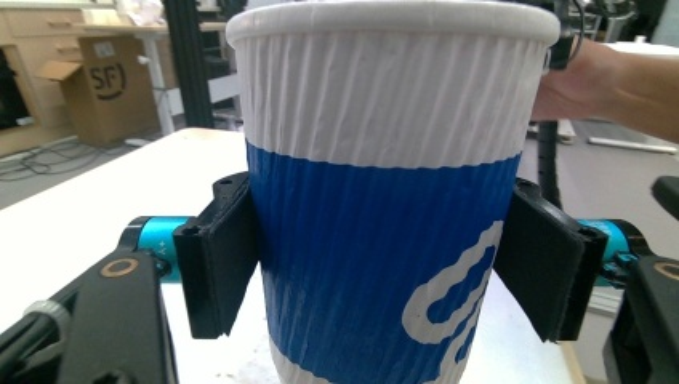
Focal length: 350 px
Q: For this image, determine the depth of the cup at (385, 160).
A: 60 millimeters.
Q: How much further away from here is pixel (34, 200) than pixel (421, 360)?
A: 312 millimeters.
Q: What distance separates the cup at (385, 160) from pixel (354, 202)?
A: 10 millimeters.
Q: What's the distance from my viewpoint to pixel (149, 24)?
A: 1877 millimeters.
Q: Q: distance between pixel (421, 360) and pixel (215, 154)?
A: 495 millimeters.
